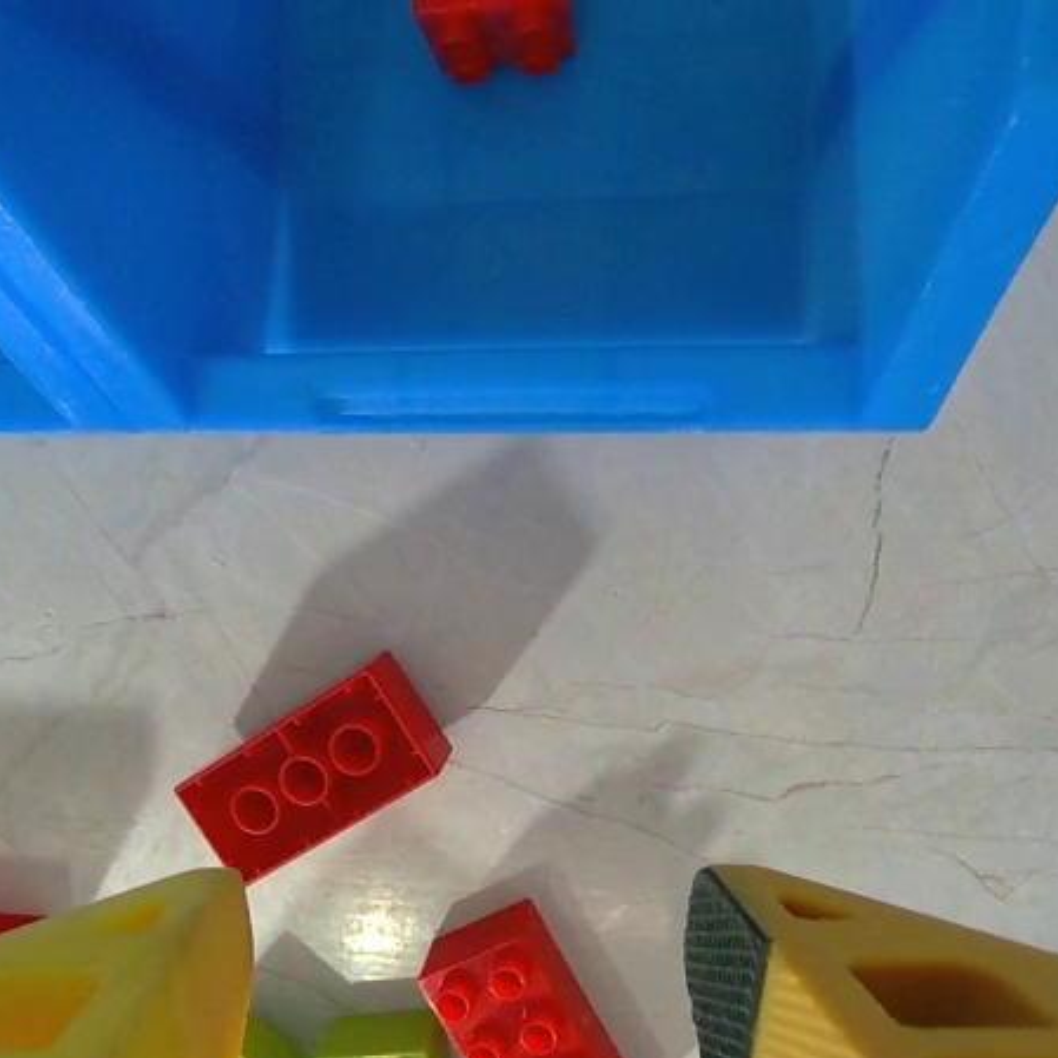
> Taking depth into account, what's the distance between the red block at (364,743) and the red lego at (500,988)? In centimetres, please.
7.0 centimetres
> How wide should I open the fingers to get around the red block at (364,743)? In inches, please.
1.2 inches
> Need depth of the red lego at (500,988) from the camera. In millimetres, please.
230 millimetres
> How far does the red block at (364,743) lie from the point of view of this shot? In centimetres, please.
23.2 centimetres
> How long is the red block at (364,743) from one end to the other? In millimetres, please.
67 millimetres
